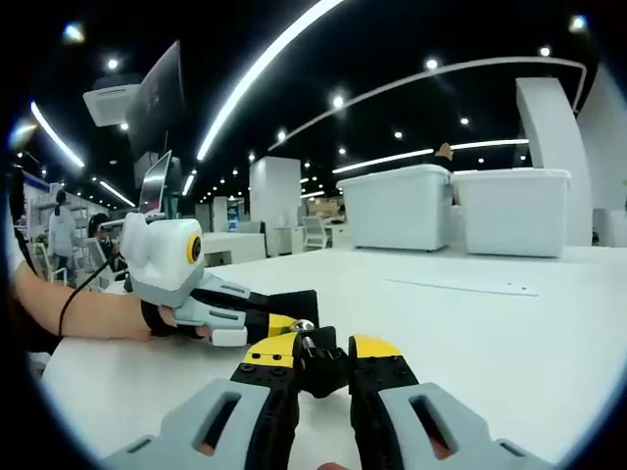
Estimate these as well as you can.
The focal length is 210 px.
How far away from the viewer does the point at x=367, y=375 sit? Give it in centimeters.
Approximately 6.2 cm.
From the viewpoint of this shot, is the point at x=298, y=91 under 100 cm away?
No.
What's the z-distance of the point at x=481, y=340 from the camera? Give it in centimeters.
Approximately 14.0 cm.
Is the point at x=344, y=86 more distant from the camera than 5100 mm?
No.
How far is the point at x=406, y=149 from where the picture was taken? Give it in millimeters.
Approximately 4312 mm.
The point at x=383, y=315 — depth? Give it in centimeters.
Approximately 23.7 cm.
